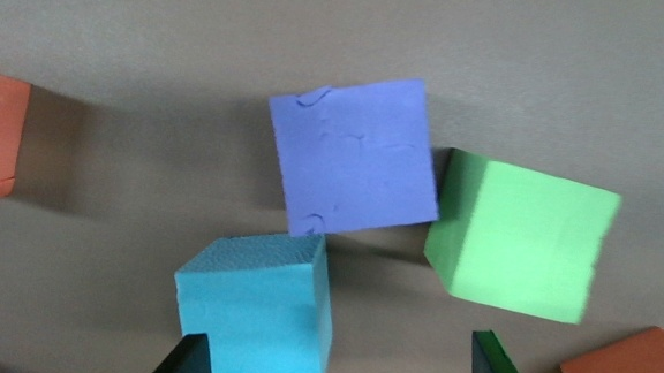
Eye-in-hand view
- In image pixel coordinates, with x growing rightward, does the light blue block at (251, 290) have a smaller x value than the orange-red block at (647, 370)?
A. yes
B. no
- A. yes
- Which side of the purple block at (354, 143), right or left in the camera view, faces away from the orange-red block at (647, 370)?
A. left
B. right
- A. left
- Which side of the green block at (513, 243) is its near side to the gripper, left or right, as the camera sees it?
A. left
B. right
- A. left
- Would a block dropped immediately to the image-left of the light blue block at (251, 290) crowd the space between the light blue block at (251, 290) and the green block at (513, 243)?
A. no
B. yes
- A. no
